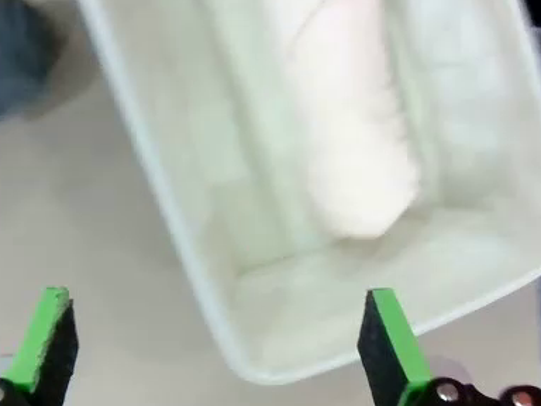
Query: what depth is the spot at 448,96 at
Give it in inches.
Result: Approximately 14.0 inches
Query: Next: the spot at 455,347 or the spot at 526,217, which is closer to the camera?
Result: The spot at 526,217
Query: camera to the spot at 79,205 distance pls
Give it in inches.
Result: Approximately 14.1 inches
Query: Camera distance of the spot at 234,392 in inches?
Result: Approximately 16.2 inches
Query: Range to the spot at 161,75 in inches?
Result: Approximately 12.6 inches
